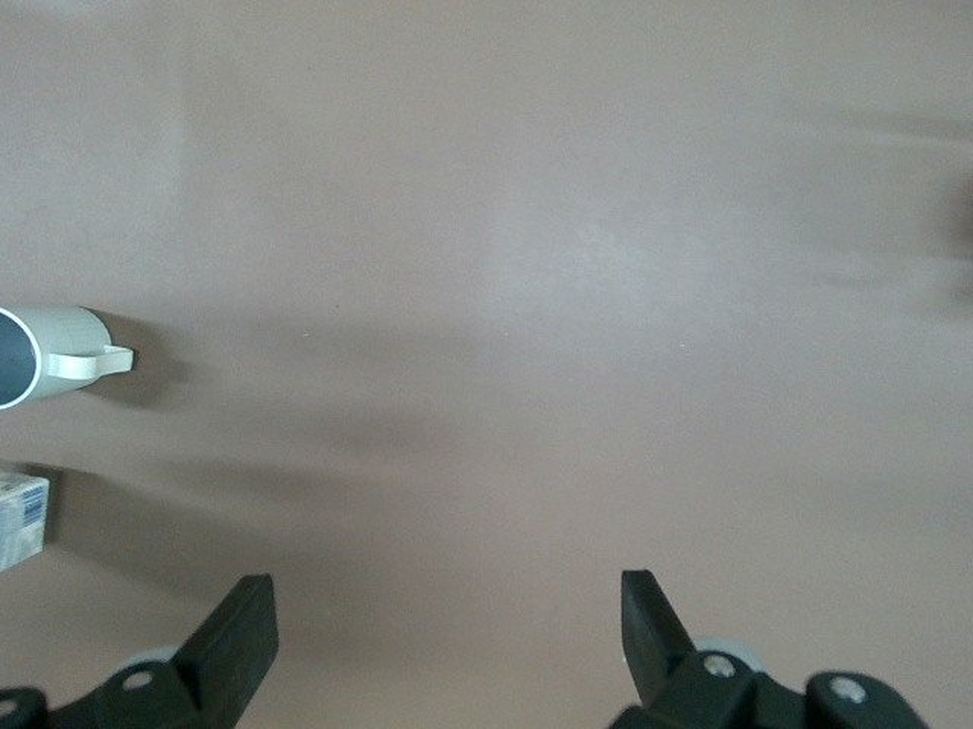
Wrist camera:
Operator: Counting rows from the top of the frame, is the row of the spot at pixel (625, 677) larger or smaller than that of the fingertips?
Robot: larger
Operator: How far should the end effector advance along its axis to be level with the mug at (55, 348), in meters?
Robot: 0.304
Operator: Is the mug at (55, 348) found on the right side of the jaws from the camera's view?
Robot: no
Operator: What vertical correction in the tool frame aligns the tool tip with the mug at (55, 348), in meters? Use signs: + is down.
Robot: -0.040
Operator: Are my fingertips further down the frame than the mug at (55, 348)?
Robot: yes
